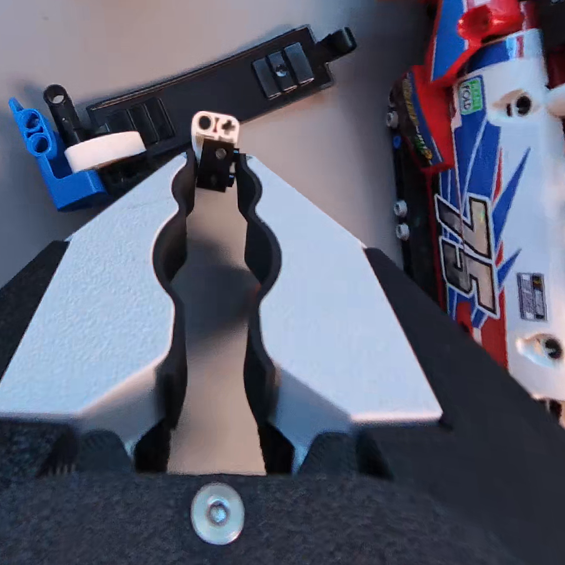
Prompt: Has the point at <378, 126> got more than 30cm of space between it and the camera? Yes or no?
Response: no

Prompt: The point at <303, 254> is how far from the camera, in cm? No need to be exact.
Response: 9cm

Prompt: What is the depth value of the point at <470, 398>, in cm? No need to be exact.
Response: 7cm

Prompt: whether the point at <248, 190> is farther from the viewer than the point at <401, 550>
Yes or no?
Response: yes

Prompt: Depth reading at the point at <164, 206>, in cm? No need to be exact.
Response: 10cm

